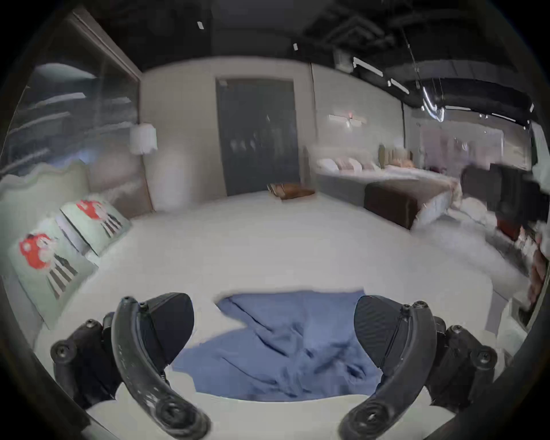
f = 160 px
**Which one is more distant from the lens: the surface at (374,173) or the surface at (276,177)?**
surface at (276,177)

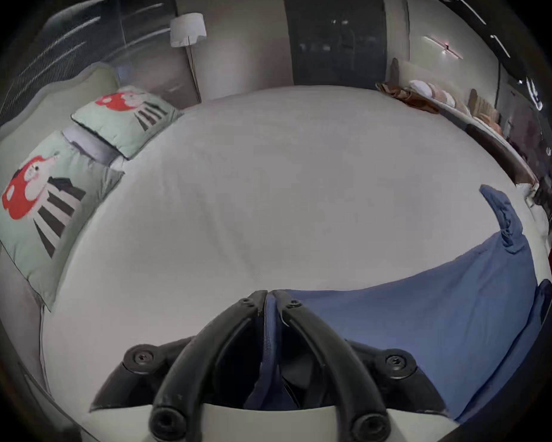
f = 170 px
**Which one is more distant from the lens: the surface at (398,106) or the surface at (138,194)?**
surface at (398,106)

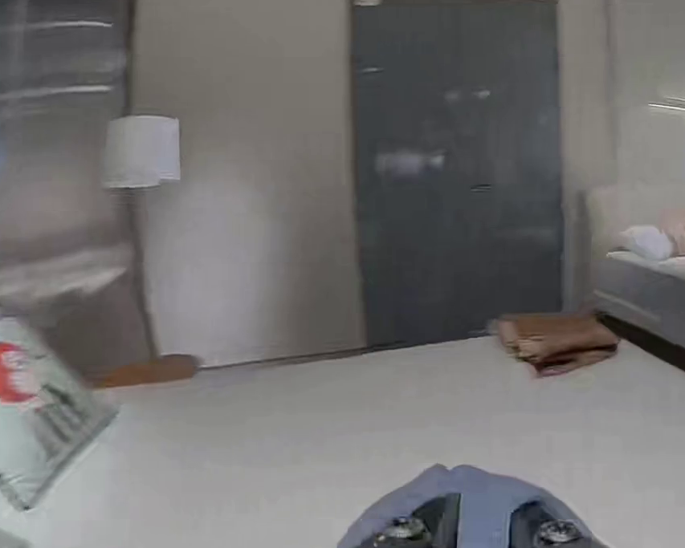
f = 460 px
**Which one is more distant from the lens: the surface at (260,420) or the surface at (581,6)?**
surface at (581,6)

